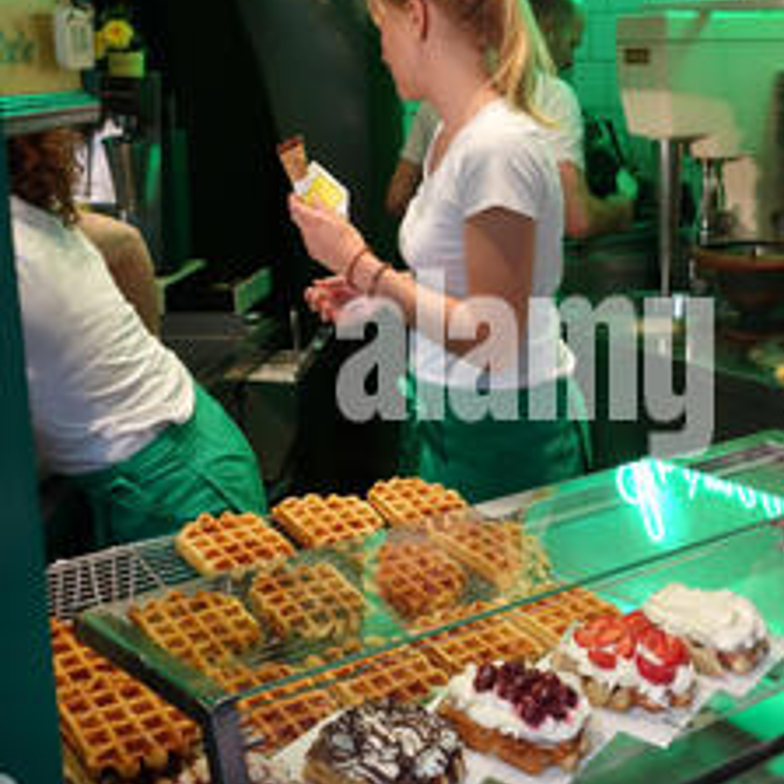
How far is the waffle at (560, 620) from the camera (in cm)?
200.2
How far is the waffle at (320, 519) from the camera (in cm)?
220.7
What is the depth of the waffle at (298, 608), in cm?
152.0
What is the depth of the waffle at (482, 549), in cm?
173.5
